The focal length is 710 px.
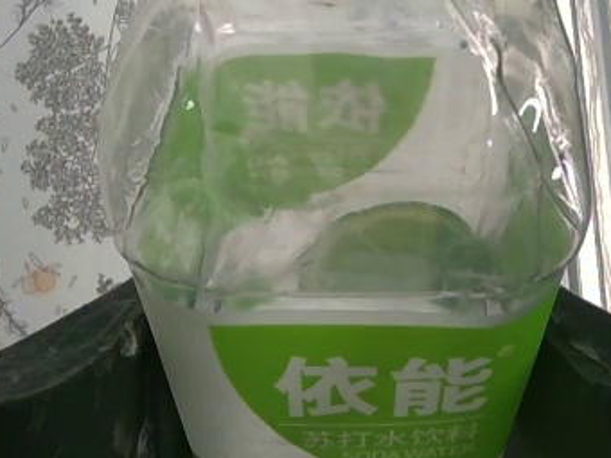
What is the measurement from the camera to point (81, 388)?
0.078 m

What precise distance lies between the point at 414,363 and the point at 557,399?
0.065 ft

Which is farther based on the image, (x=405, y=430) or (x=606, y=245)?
(x=606, y=245)

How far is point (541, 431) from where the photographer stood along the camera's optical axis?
97 mm

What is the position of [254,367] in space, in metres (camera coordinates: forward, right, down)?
(0.085, -0.006, 0.016)

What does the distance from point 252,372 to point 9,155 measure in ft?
1.059

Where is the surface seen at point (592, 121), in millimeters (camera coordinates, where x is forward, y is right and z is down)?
(359, 151, -57)

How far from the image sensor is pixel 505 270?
0.074 m

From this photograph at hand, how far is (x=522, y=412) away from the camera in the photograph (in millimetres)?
104

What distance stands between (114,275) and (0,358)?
0.281m

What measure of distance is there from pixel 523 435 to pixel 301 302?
0.047 m

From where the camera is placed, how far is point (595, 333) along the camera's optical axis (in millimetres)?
90

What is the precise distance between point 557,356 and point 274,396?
35mm

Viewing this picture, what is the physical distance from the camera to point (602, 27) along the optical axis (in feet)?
1.184

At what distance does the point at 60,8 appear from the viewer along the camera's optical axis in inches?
14.64

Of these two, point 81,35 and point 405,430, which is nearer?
point 405,430

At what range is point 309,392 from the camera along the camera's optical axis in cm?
8.8

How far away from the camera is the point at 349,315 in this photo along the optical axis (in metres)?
0.079

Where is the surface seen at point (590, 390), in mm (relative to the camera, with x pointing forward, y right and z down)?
(75, 30, 17)

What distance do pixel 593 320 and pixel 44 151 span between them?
12.91 inches
